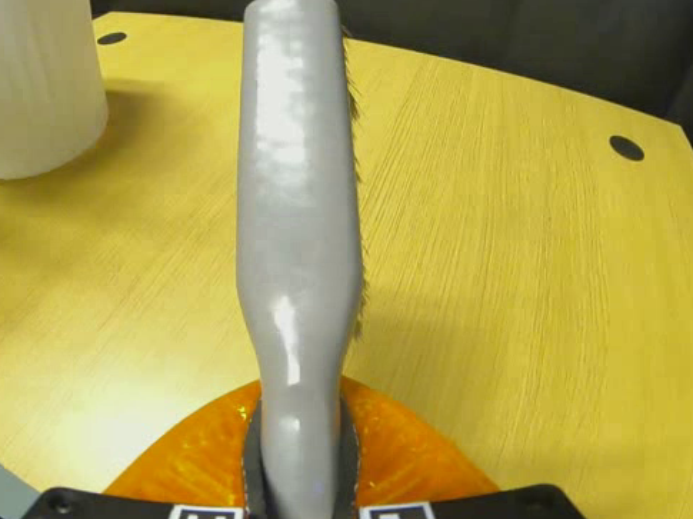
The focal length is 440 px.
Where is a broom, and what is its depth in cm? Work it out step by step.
Pixel: (297, 199)
Endpoints: (239, 296), (360, 296)
Apparent size = 360 - 239 = 121 px
Actual size ≈ 3.1 cm
Distance = focal length × actual size / apparent size = 440 × 3.1 / 121 = 11.3 cm
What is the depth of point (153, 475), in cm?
7.9
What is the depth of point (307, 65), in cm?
12.4
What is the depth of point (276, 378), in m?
0.101
